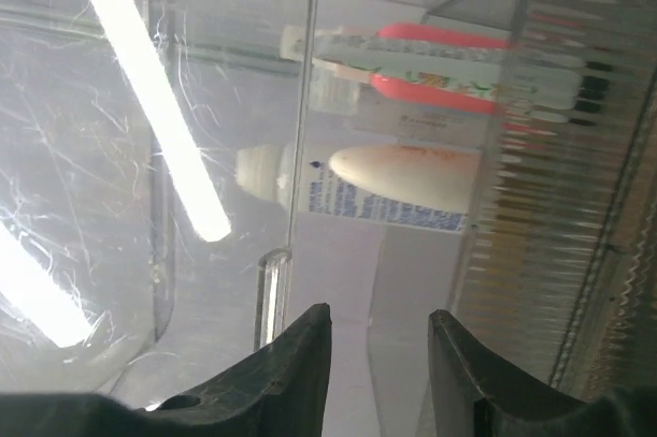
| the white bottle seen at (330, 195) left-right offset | left: 2.9 cm |
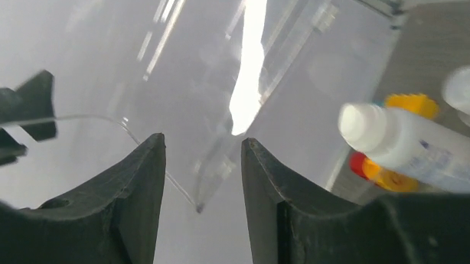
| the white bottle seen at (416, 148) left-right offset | right: 13.8 cm |
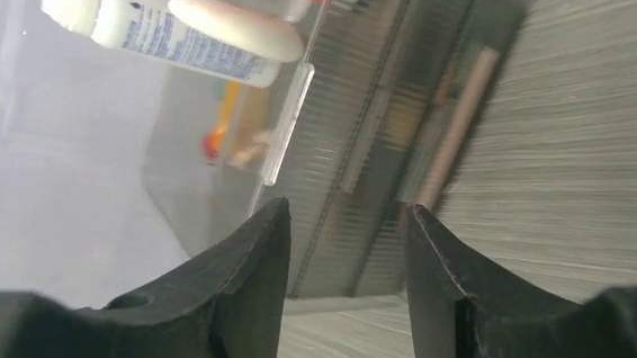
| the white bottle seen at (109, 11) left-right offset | left: 14.6 cm |
